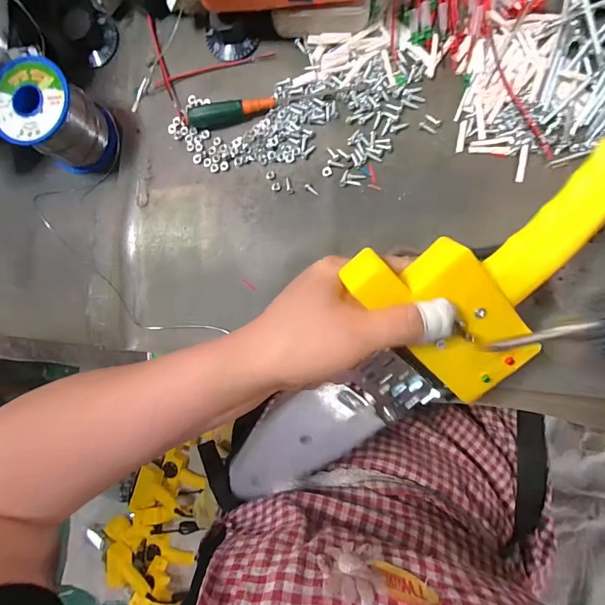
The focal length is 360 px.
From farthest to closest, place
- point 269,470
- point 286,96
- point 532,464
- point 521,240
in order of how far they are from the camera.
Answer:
1. point 532,464
2. point 286,96
3. point 269,470
4. point 521,240

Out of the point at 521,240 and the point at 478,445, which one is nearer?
the point at 521,240

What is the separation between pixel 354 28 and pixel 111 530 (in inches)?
50.64

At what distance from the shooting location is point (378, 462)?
32.9 centimetres

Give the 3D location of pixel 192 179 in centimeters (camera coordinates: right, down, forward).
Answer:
(-9.6, -10.6, 30.3)

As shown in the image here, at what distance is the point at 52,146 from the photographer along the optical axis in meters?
0.276

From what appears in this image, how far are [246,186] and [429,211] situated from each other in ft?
0.490

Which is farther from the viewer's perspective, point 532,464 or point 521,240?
point 532,464

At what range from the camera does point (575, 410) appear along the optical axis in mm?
282

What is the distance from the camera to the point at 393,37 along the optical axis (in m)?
0.283

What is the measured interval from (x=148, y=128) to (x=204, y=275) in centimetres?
14.0

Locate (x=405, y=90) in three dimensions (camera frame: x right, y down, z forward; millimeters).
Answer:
(80, -168, 287)

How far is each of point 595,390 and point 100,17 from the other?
0.503 metres

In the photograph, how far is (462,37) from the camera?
0.921 feet

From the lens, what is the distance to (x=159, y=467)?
3.400 feet

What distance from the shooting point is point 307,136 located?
29.4 cm

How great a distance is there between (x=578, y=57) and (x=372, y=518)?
37.1cm

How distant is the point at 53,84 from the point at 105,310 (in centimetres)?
17.7

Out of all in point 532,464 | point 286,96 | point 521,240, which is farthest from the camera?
point 532,464

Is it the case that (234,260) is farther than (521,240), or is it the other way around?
(234,260)

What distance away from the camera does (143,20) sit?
0.306 metres

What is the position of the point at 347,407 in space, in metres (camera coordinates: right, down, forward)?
(0.029, 0.070, 0.248)

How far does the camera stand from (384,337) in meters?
0.187
